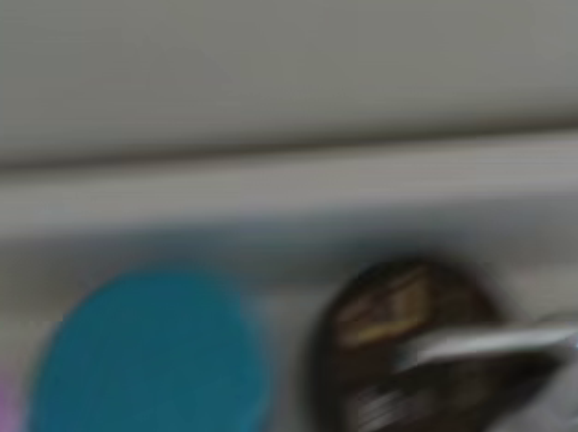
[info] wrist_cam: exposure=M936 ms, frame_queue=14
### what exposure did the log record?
the log recorded an exposure of M936 ms.

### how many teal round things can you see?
there's just one teal round thing.

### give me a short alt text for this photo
blurry close-up of a teal rounded object next to a dark brown one, in front of a pale strip.

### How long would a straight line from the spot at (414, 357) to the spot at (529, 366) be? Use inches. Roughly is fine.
2 inches

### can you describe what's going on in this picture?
it's a very blurry close view with a teal rounded object on the left and a dark brown rounded one on the right, with something pale and shiny across it. behind them is a pale horizontal strip with a plain grey area above it. a bit of pink shows at the left edge.

